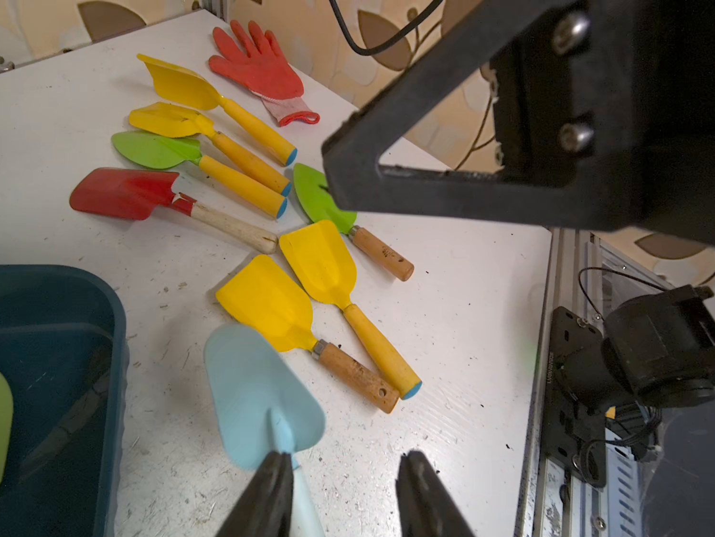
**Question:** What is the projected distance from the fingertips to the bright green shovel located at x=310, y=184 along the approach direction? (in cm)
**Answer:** 35.7 cm ahead.

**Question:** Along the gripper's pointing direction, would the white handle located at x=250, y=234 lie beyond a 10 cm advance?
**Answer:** yep

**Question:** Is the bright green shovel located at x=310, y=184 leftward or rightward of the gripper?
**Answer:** Should be left.

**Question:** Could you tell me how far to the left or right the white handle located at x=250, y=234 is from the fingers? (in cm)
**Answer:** Around 10.1 cm to the left.

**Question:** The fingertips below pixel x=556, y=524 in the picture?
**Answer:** Nope.

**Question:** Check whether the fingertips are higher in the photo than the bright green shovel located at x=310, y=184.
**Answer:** Nope.

